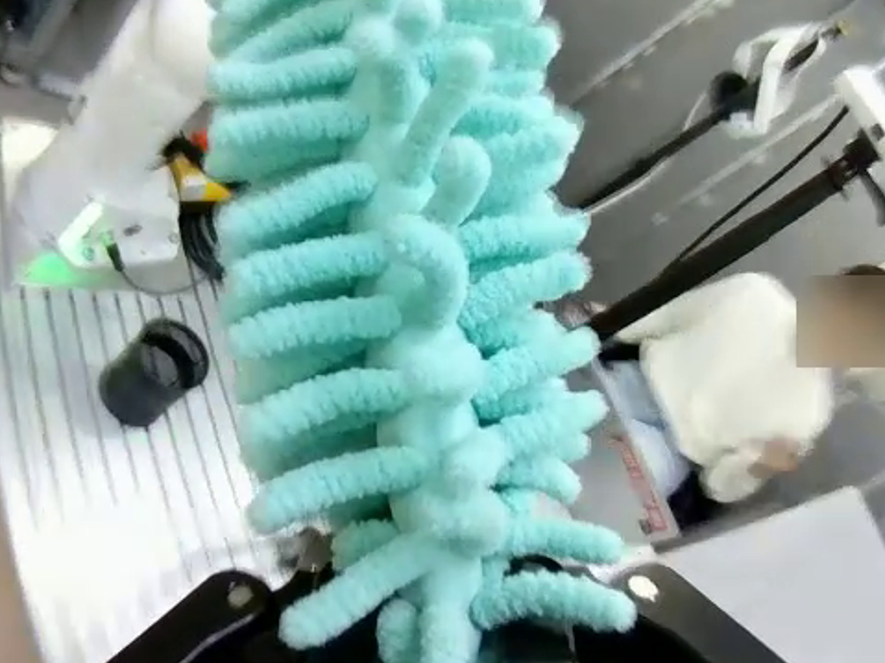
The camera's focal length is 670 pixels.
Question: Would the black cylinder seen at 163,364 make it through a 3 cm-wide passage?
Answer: No.

